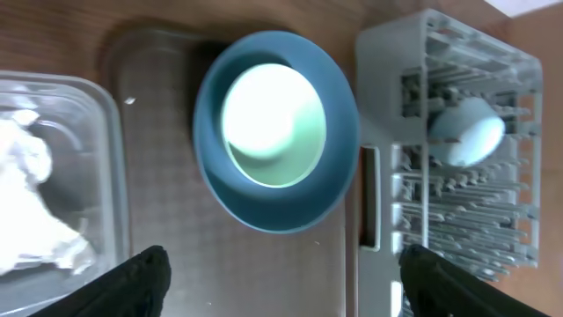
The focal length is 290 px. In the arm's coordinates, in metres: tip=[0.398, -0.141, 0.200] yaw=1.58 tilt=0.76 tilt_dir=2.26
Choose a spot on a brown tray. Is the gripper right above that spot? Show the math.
Brown tray: pixel (249, 273)
Where the gripper would land: (148, 192)
Offset right in the image ≈ 0.107 m
Offset up in the image ≈ -0.099 m
Image right, in the arm's axes = (cos(yaw), sin(yaw)) = (cos(1.58), sin(1.58)) = (-0.009, 1.000)
Image up, in the arm's axes = (-sin(yaw), cos(yaw)) = (-1.000, -0.009)
Move = offset right × image right + offset up × image up = 0.107 × (-0.009, 1.000) + (-0.099) × (-1.000, -0.009) = (0.098, 0.108) m
New position = tip + move = (0.398, -0.141) + (0.098, 0.108) = (0.496, -0.033) m
Length of the move = √(0.098² + 0.108²) = 0.146 m
Lined up (within 0.02 m)? 0.146 ≥ 0.02, so no
